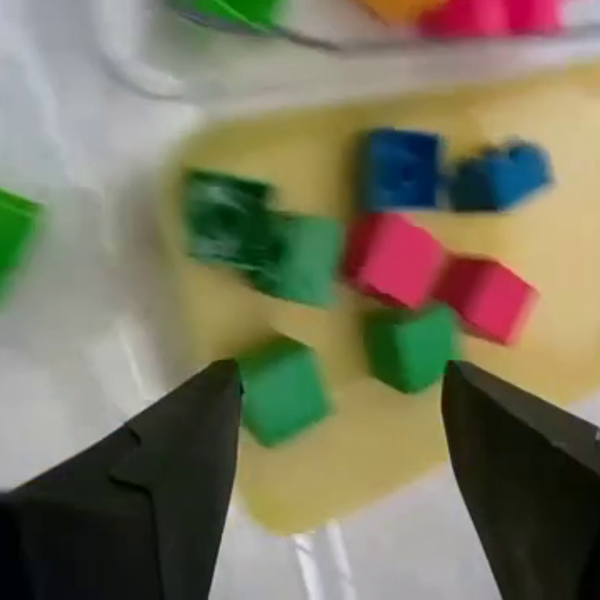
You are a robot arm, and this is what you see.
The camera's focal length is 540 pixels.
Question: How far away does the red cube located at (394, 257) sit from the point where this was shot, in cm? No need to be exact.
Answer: 22 cm.

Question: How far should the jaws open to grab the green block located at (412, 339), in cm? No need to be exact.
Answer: 4 cm.

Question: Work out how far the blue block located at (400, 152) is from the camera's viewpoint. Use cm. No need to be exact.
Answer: 23 cm.

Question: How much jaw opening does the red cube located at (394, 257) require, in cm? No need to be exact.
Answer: 4 cm.

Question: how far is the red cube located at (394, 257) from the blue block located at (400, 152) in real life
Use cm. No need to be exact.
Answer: 5 cm.

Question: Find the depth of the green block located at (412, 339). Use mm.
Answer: 227 mm.

